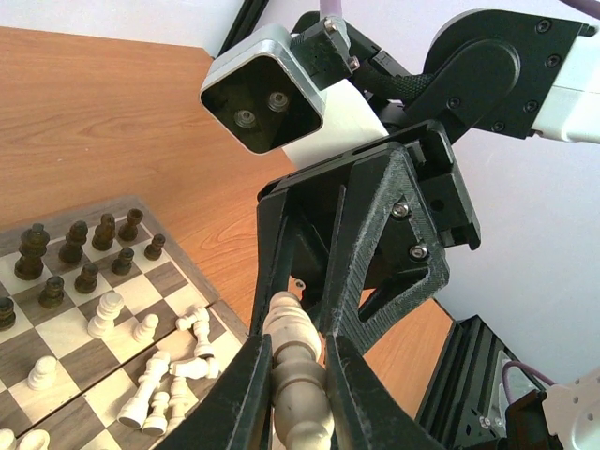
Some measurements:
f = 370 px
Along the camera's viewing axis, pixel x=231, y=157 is 55.8 cm out.
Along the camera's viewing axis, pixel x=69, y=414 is 23.8 cm out.
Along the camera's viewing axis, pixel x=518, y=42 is 17.4 cm out.
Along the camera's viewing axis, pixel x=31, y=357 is 24.6 cm out.
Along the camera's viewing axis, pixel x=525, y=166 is 57.4 cm out.
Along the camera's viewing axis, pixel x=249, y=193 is 53.1 cm out.
